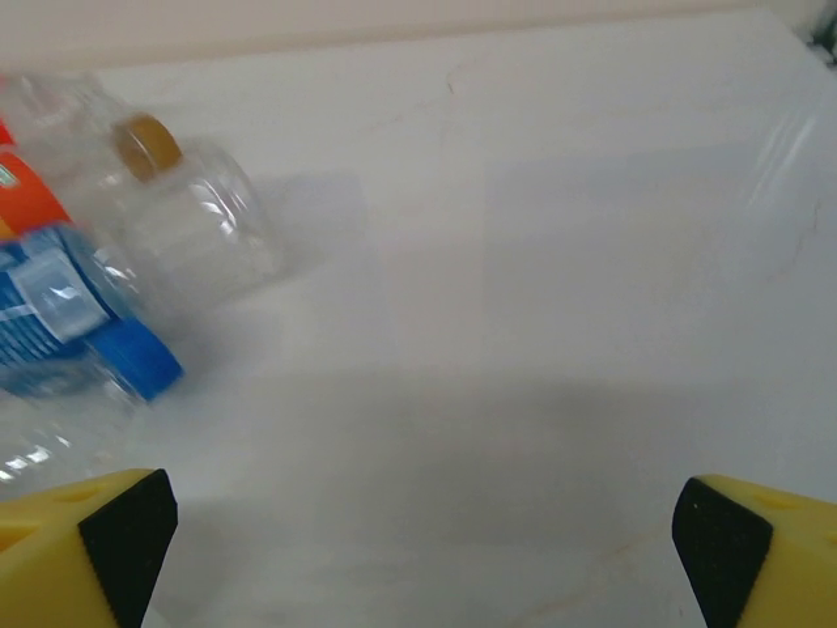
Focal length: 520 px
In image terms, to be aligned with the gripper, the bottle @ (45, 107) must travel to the right.
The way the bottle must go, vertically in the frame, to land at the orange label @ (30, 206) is down.
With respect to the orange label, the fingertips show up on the right side of the frame.
